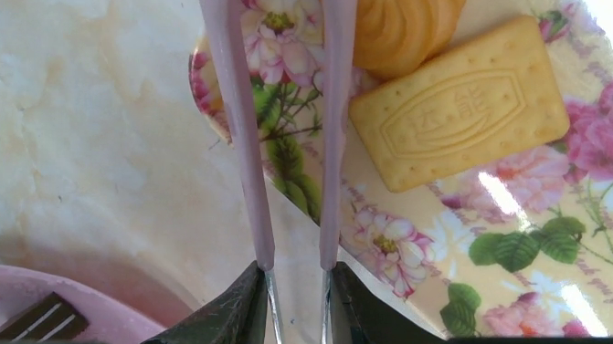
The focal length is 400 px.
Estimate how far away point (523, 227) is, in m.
0.135
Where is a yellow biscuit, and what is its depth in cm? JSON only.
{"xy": [474, 109], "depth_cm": 11.5}
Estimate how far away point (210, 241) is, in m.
0.187
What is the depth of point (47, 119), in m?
0.180
